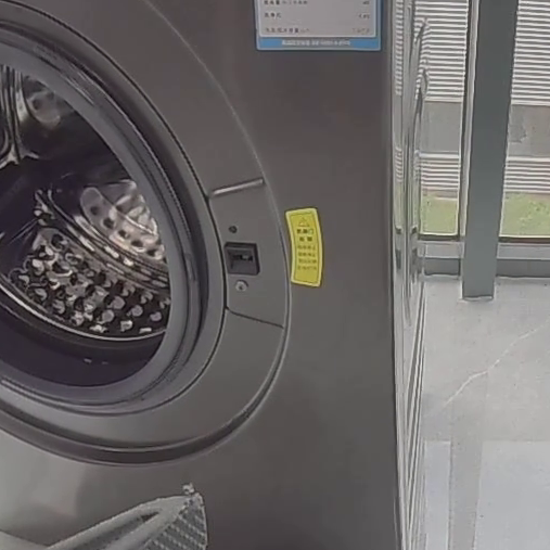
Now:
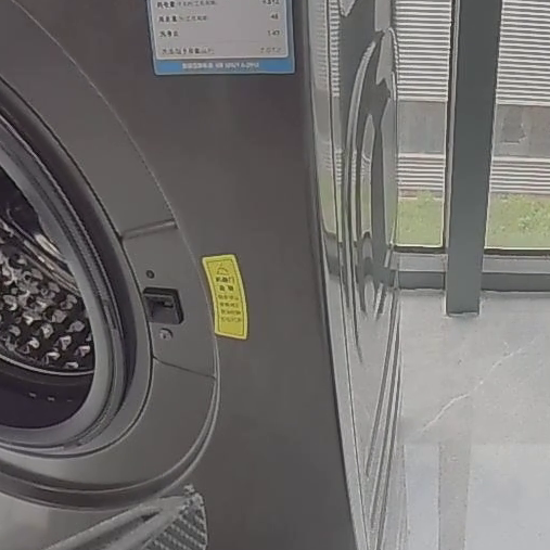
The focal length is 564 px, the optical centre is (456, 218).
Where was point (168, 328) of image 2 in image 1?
[245, 279]
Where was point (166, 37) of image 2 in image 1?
[269, 17]
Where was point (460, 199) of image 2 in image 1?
[476, 192]
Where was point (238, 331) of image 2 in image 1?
[313, 279]
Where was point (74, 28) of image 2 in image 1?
[181, 8]
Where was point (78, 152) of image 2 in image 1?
[174, 119]
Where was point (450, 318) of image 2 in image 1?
[466, 301]
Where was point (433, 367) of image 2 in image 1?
[451, 347]
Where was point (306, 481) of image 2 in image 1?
[359, 425]
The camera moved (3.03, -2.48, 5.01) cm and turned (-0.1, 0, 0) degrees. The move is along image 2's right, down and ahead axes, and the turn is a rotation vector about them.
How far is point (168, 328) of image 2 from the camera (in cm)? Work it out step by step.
Match in image 1: (245, 279)
Lens distortion: too large to triangulate
Estimated depth ≈ 31.1 cm
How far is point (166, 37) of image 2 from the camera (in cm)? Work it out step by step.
Match in image 1: (269, 17)
Lens distortion: too large to triangulate
Estimated depth ≈ 22.8 cm
